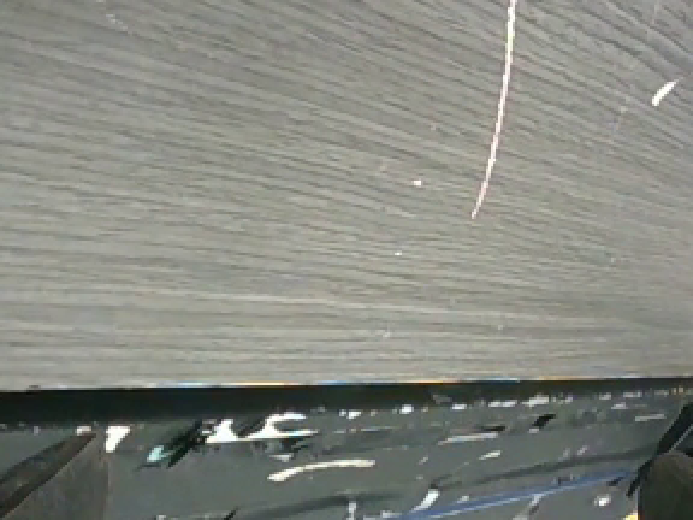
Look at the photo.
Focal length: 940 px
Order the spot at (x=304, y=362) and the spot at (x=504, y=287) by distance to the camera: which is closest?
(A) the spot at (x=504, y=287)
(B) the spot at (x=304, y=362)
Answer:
(B) the spot at (x=304, y=362)
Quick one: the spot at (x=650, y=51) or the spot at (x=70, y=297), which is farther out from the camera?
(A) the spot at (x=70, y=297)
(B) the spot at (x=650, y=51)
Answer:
(B) the spot at (x=650, y=51)
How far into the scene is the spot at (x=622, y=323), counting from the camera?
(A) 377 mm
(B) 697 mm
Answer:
(A) 377 mm
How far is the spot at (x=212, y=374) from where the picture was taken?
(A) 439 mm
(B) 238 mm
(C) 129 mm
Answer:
(B) 238 mm
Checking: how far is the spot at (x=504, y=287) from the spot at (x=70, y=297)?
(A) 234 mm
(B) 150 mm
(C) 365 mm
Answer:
(B) 150 mm
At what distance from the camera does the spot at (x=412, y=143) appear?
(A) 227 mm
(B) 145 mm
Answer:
(A) 227 mm
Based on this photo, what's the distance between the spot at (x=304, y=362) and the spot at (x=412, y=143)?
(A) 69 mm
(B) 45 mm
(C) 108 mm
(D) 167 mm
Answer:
(A) 69 mm
